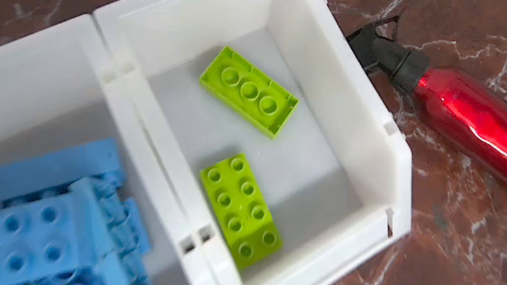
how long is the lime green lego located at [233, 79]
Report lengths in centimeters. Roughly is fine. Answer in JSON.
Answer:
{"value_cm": 6}
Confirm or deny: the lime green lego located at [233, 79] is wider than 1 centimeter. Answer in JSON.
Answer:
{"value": true}
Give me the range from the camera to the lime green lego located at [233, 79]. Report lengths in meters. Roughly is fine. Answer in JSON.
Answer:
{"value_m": 0.30}
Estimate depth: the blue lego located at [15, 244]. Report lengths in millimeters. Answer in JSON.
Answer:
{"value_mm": 196}
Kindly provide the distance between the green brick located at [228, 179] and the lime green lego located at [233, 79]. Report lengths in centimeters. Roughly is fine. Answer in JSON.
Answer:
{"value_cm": 7}
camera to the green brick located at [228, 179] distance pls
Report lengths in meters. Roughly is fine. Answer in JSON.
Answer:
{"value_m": 0.28}
